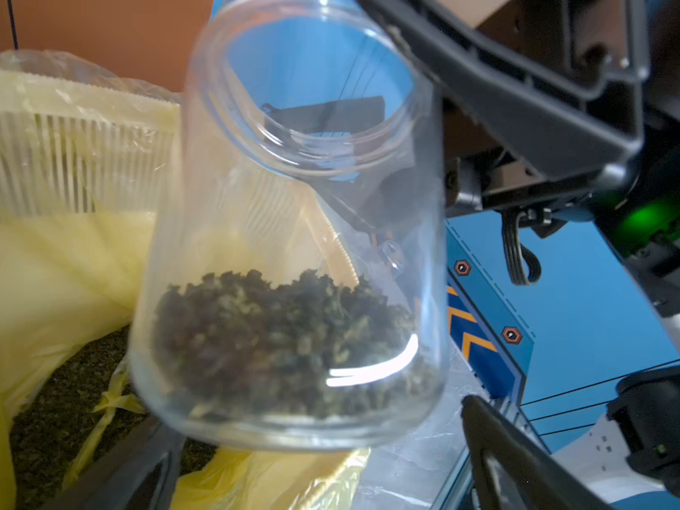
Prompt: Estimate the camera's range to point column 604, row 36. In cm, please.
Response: 7.9 centimetres

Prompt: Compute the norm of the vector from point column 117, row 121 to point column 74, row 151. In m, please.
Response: 0.032 metres

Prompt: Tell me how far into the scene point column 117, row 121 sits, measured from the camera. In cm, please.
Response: 17.9 centimetres

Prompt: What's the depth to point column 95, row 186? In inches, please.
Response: 7.7 inches

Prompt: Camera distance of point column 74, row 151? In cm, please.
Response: 17.5 centimetres

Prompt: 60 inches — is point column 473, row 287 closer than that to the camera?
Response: yep

